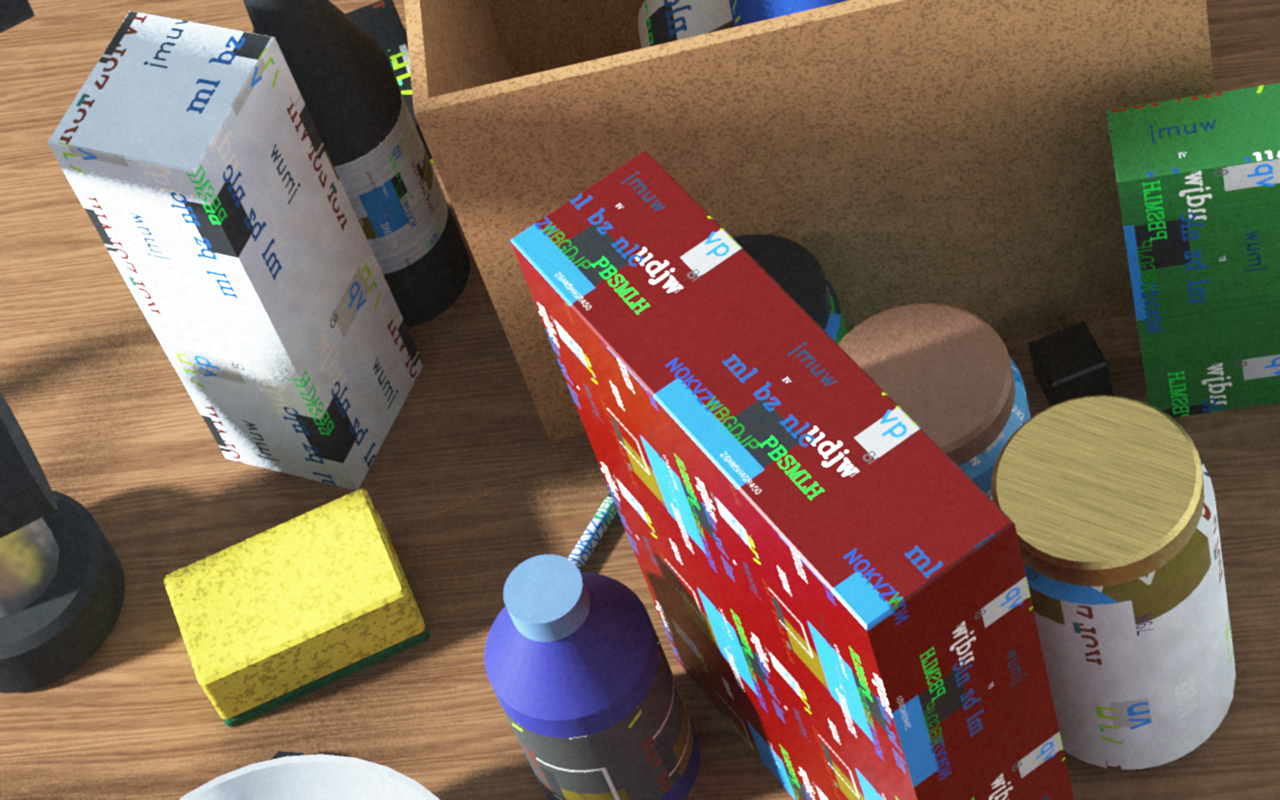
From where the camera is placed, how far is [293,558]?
1.30 m

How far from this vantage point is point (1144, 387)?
1.30 metres

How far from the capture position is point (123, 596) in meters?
1.35

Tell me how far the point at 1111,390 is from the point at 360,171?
32.9cm

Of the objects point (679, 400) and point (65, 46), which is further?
point (65, 46)

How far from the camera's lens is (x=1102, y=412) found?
1.12 m

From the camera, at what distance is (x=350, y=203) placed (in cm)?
130.3

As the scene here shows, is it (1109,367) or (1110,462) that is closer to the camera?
(1110,462)

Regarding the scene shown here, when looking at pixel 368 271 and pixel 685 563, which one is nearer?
pixel 685 563

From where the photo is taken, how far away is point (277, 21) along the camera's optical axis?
4.157ft

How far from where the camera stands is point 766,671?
1.11m

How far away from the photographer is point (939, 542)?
94.5 centimetres

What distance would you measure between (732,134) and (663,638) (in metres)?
0.22

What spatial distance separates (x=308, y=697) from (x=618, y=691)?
0.19m

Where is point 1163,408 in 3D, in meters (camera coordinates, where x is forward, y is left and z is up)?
(1.286, -0.216, -0.004)

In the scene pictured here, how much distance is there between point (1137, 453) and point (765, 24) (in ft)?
0.70

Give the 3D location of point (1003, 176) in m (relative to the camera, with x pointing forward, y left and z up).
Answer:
(1.247, -0.145, 0.089)
